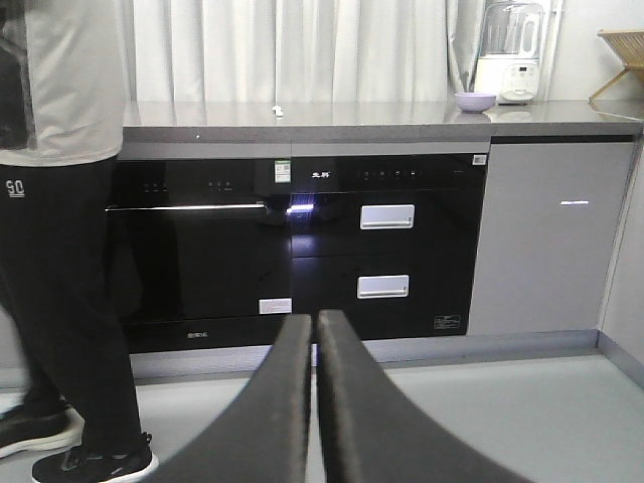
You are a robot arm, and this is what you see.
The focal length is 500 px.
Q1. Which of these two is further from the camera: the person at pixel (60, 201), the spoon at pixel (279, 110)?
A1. spoon

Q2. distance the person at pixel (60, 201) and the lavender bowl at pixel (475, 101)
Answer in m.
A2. 1.24

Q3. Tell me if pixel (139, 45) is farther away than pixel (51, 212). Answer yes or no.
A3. yes

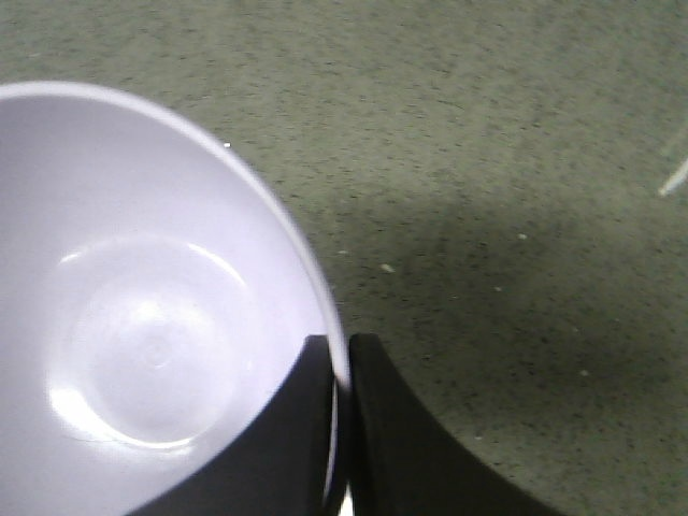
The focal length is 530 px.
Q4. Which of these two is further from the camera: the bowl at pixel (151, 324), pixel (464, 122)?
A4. pixel (464, 122)

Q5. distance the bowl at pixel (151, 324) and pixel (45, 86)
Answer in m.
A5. 0.08

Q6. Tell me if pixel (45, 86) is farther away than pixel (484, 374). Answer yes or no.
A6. no

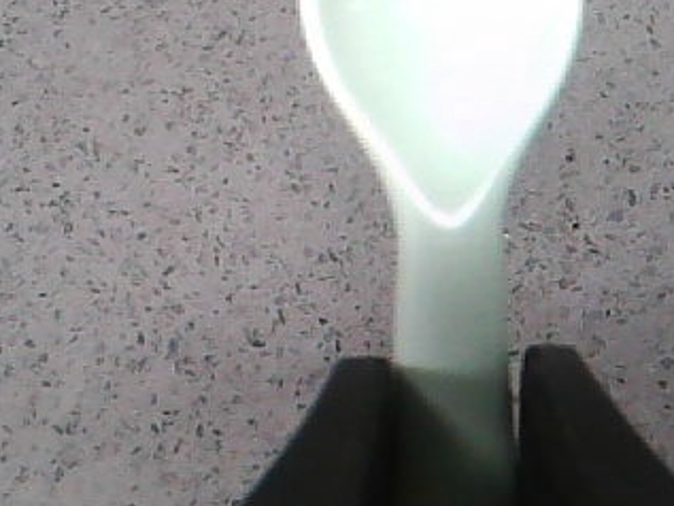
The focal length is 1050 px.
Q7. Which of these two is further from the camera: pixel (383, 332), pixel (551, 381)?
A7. pixel (383, 332)

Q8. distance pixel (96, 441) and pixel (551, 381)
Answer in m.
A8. 0.20

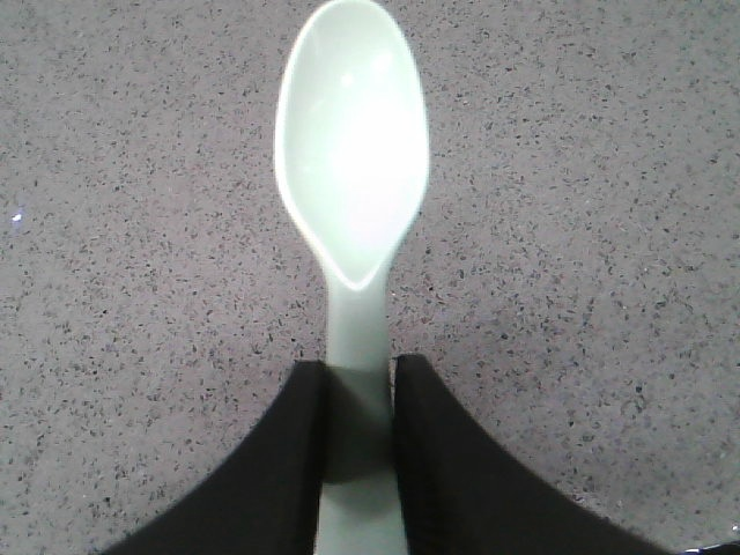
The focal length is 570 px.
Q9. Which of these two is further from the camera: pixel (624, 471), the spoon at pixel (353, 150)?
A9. pixel (624, 471)

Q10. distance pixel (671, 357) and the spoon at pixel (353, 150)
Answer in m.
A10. 0.21

